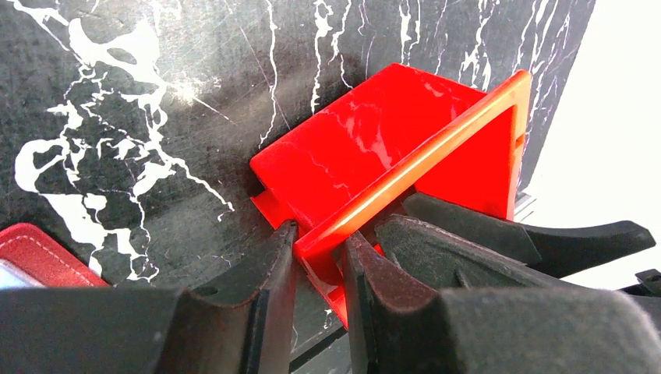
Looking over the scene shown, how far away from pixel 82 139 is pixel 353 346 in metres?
0.122

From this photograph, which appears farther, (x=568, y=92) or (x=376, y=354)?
(x=568, y=92)

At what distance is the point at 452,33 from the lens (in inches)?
9.44

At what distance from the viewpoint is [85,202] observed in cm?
13.4

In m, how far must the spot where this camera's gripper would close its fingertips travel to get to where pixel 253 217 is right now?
0.058

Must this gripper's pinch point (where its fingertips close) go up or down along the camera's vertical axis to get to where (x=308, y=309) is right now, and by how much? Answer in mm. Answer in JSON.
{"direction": "down", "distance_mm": 78}

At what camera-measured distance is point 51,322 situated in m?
0.031

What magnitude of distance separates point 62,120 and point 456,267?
15.6 centimetres

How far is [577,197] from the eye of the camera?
0.494 metres

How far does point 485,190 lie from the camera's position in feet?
0.647

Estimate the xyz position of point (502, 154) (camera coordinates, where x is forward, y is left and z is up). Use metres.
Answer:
(0.169, -0.090, 0.018)

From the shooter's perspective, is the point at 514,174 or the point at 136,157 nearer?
the point at 136,157

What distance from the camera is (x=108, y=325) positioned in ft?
0.102

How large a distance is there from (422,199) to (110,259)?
6.46 inches

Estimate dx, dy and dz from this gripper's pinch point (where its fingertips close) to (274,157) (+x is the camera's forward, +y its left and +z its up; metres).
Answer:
(0.015, 0.022, 0.034)

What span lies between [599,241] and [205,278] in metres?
0.210

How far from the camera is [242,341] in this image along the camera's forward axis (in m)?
0.053

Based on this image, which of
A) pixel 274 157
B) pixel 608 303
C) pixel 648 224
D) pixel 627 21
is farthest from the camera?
pixel 648 224

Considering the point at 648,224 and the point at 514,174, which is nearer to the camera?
the point at 514,174

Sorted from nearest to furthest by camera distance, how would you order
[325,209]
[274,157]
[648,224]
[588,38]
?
[325,209]
[274,157]
[588,38]
[648,224]

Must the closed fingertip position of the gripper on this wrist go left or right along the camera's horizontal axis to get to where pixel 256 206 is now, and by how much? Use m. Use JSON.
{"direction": "left", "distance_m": 0.035}

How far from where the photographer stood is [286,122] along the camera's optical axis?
0.180 metres

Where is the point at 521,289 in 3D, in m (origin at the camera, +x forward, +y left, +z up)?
(0.034, -0.020, -0.010)

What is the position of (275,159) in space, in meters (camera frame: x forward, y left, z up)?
(0.163, 0.024, 0.015)

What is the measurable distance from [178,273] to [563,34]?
1.451ft

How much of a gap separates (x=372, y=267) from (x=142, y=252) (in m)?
0.119

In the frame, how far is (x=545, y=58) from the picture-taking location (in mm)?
357
